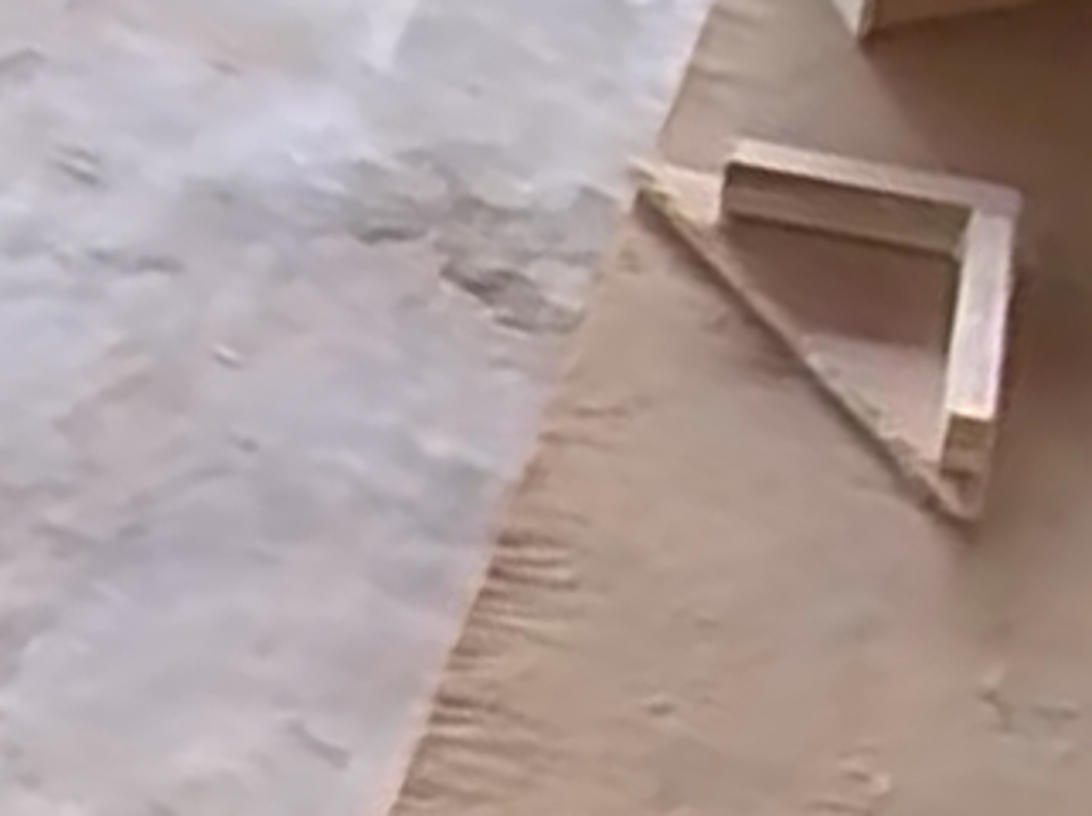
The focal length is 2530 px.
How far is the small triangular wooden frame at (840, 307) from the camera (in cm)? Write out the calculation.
Endpoints: (648, 162), (980, 512)
Real span ≈ 11.5 cm
Apparent span = √((980 - 648)² + (512 - 162)²) = 482 px
Depth = focal length · real span / apparent span = 2530 · 11.5 / 482 = 60.4 cm
